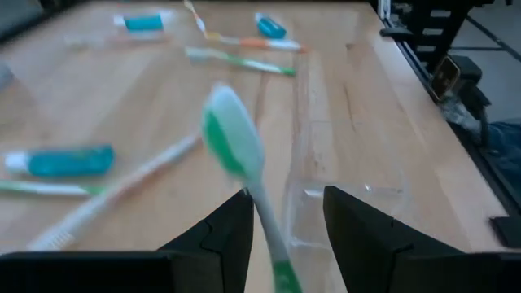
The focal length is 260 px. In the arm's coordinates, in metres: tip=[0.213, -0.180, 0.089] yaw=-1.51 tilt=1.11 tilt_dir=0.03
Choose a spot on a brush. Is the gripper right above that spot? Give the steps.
Brush: pixel (62, 234)
Going straight down, the gripper lands at: (267, 282)
Gap right in the picture ≈ -0.167 m
Gap up in the picture ≈ 0.033 m
Picture right, in the arm's axes = (cos(yaw), sin(yaw)) = (cos(-1.51), sin(-1.51)) = (0.061, -0.998)
Picture up, in the arm's axes = (-sin(yaw), cos(yaw)) = (0.998, 0.061)
Move = gap right × picture right + gap up × picture up = -0.167 × (0.061, -0.998) + 0.033 × (0.998, 0.061) = (0.023, 0.169) m
New position = tip + move = (0.213, -0.180) + (0.023, 0.169) = (0.236, -0.011) m
Distance to move = √(0.023² + 0.169²) = 0.171 m
Lined up (within 0.02 m)? 0.171 ≥ 0.02, so no
